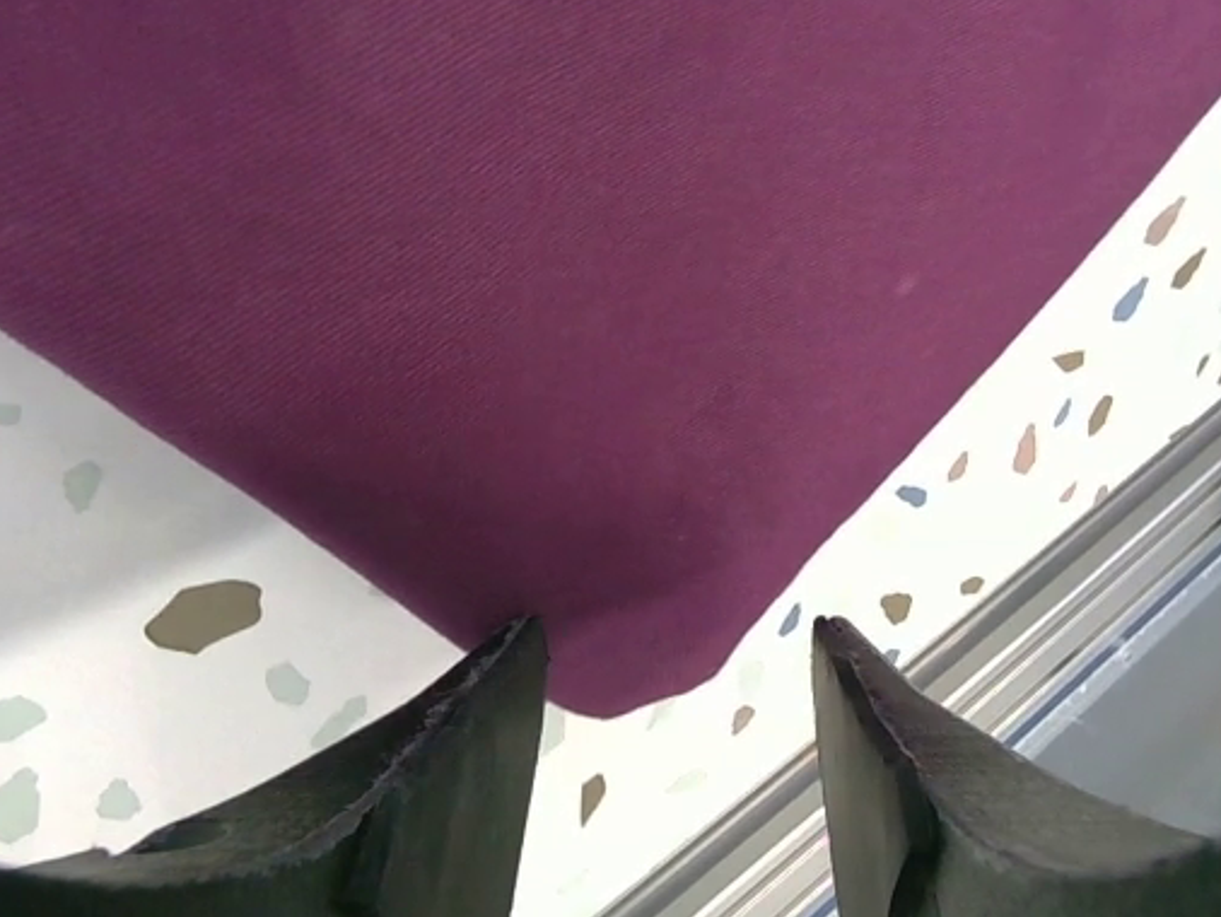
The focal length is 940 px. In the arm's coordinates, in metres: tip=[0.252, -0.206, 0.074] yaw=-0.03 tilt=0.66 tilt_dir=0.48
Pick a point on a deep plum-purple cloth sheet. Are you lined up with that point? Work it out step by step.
Deep plum-purple cloth sheet: at (558, 235)
Going straight down, the gripper lands at: (617, 562)
Error right in the picture ≈ -0.007 m
Error up in the picture ≈ 0.059 m
Picture right, in the arm's axes = (cos(yaw), sin(yaw)) = (cos(-0.03), sin(-0.03)) = (1.000, -0.030)
Picture up, in the arm's axes = (-sin(yaw), cos(yaw)) = (0.030, 1.000)
Move = error right · picture right + error up · picture up = -0.007 · (1.000, -0.030) + 0.059 · (0.030, 1.000) = (-0.005, 0.059) m
New position = tip + move = (0.252, -0.206) + (-0.005, 0.059) = (0.247, -0.147) m
Distance to move = √((-0.005)² + 0.059²) = 0.059 m
Lined up (within 0.02 m)? 0.059 ≥ 0.02, so no
